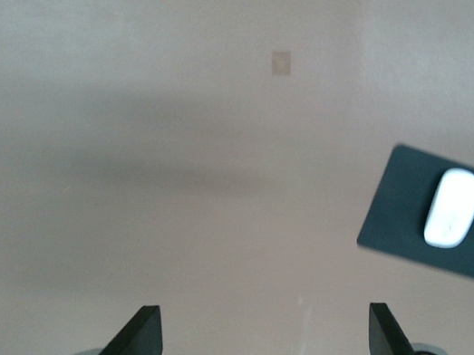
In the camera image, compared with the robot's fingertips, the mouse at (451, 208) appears higher.
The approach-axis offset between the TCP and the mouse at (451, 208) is 317 millimeters.
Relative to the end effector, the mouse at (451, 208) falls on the right.
